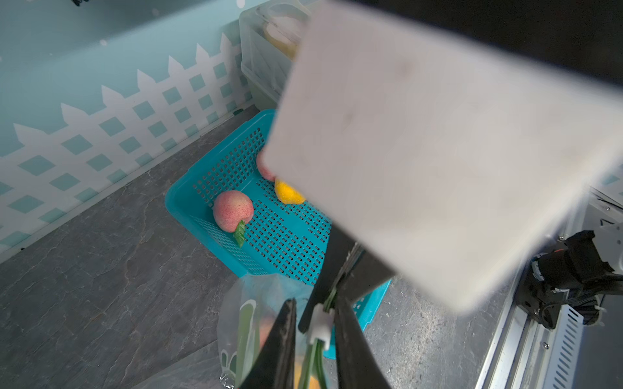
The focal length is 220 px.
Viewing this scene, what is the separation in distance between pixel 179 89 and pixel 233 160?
0.690ft

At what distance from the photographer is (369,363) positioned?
0.062 m

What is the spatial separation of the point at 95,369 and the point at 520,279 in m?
0.754

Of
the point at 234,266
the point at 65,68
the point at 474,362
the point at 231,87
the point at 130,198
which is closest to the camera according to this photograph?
the point at 234,266

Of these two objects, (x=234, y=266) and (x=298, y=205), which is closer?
(x=234, y=266)

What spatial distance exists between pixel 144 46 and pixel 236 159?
23.8 cm

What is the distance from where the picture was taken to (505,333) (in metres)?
0.392

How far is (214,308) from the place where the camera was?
14.57 inches

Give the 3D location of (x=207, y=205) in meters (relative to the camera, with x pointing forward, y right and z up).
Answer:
(0.412, -0.202, -0.030)

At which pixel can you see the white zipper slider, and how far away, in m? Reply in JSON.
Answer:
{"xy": [320, 325], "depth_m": 0.097}

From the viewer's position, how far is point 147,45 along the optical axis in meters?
0.387

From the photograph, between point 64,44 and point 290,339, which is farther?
point 64,44

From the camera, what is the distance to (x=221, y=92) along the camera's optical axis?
1.830 feet

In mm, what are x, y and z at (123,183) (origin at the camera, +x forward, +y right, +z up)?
(482, -423, 10)

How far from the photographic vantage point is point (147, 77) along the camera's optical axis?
16.32 inches

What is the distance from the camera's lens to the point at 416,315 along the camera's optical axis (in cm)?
39.2

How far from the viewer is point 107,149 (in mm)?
432

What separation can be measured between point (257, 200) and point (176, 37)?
329 mm
